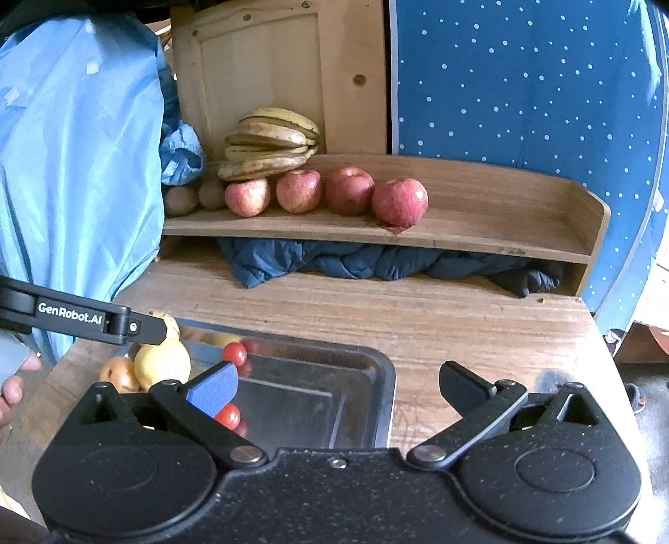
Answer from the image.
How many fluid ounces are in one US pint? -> 16 US fluid ounces.
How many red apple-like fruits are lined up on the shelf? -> There are four red apple-like fruits on the shelf.
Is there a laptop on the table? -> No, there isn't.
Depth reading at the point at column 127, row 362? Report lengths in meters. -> around 0.268 metres
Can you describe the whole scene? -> A wooden table holds a metal tray and a low wooden shelf with fruit on it. Blue fabric hangs on both sides, and a dark piece of fabric is bunched under the shelf. Black gripper parts fill the bottom of the view, and another gripper reaches in from the left.
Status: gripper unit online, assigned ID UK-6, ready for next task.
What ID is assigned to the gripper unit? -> The gripper unit's assigned ID is UK-6.
